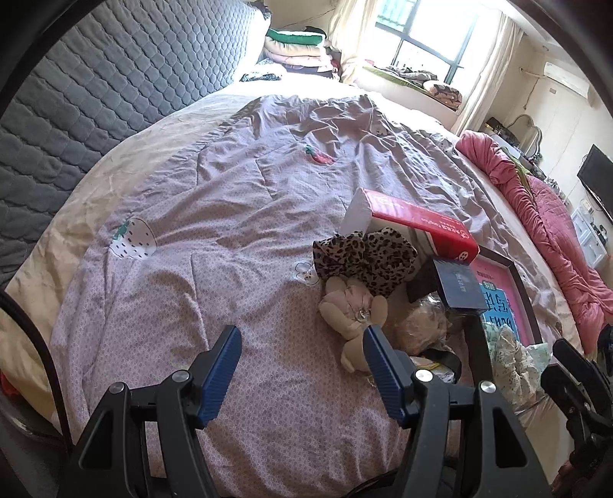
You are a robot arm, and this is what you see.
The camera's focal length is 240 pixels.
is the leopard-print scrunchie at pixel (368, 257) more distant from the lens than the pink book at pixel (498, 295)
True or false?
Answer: false
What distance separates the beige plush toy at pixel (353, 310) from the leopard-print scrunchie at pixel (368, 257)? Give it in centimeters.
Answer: 5.6 centimeters
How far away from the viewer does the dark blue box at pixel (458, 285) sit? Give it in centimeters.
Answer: 22.9 centimeters
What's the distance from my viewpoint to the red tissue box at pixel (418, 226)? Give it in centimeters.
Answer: 23.9 centimeters
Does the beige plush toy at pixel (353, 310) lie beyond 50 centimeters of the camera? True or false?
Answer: false
